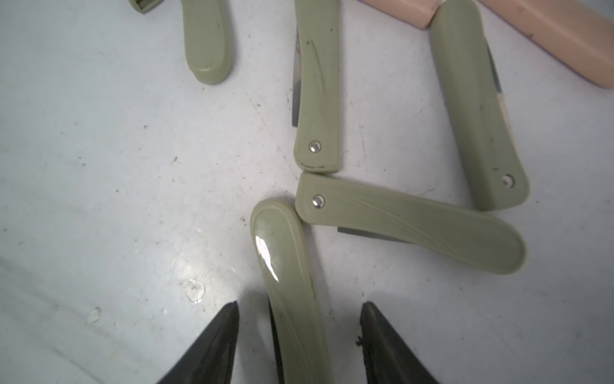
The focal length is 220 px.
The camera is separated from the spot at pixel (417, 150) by 10.6 centimetres.
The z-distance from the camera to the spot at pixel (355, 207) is 9.5 centimetres.
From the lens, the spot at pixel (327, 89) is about 10.2 centimetres away.
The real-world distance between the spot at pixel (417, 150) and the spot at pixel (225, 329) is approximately 11.1 centimetres.
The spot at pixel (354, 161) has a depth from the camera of 10.7 centimetres.
